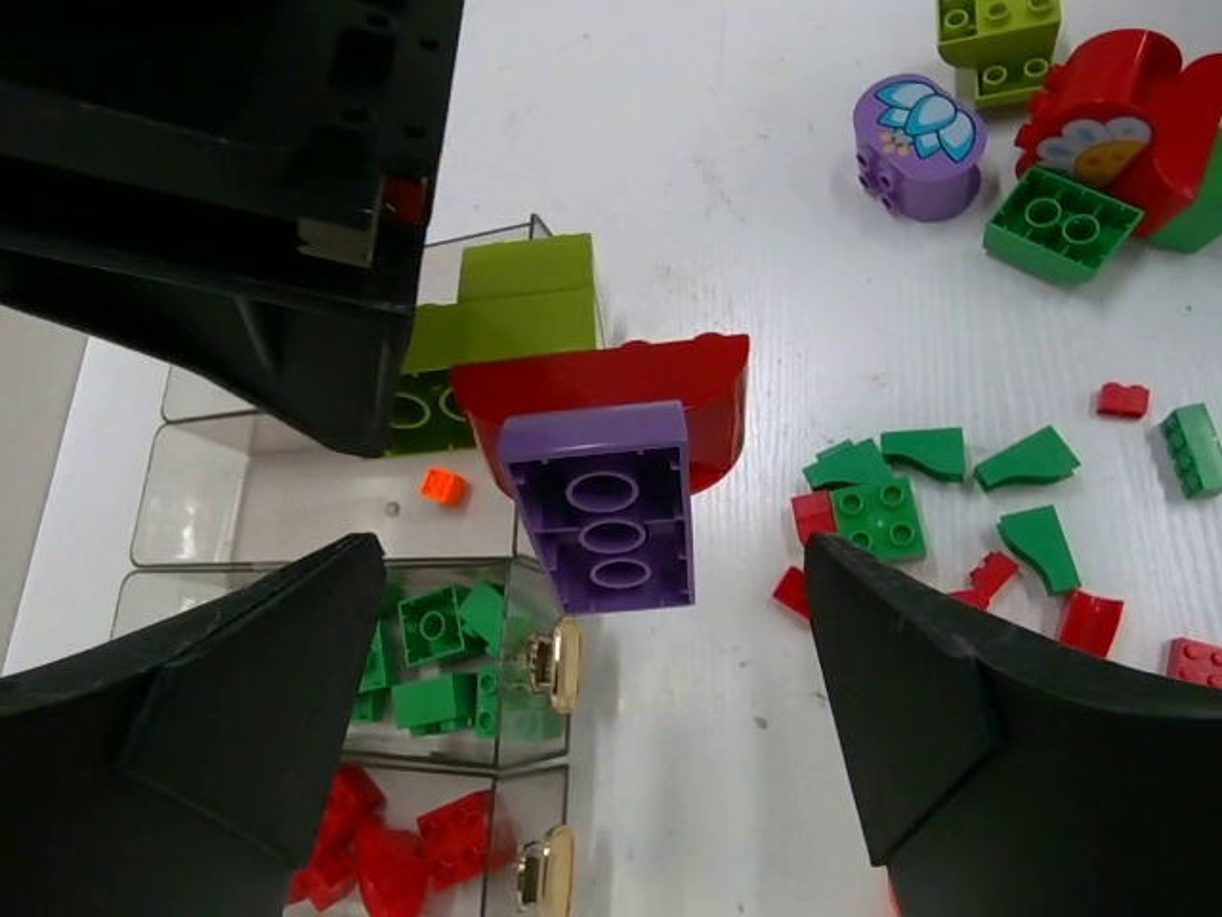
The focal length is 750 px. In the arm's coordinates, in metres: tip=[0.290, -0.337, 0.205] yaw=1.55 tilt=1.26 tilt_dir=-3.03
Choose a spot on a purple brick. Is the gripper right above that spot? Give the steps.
Purple brick: pixel (600, 501)
Going straight down, the gripper lands at: (617, 566)
Offset right in the picture ≈ 0.006 m (as if seen from straight overhead; perspective puts the point's pixel left of the landing spot)
Offset up in the picture ≈ 0.008 m
Picture right, in the arm's axes = (cos(yaw), sin(yaw)) = (cos(1.55), sin(1.55)) = (0.021, 1.000)
Picture up, in the arm's axes = (-sin(yaw), cos(yaw)) = (-1.000, 0.021)
Move = offset right × picture right + offset up × picture up = 0.006 × (0.021, 1.000) + 0.008 × (-1.000, 0.021) = (-0.008, 0.006) m
New position = tip + move = (0.290, -0.337) + (-0.008, 0.006) = (0.282, -0.331) m
Distance to move = √((-0.008)² + 0.006²) = 0.010 m
Lined up (within 0.02 m)? 0.010 < 0.02, so yes
